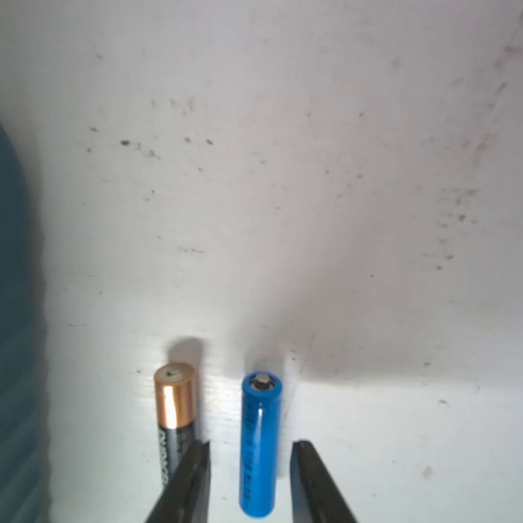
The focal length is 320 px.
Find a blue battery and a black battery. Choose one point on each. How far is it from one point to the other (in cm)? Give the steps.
Blue battery: pixel (259, 447), depth ≈ 10.6 cm
Black battery: pixel (175, 413), depth ≈ 10.4 cm
Difference in the image plane ≈ 3.0 cm
Depth difference = 10.6 − 10.4 = 0.2 cm
Straight-line distance = √(difference in the image plane² + depth difference²) = √(3.0² + 0.2²) = 3.0 cm
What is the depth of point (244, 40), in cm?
8.5
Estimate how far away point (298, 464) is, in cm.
9.0
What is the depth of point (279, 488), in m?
0.125
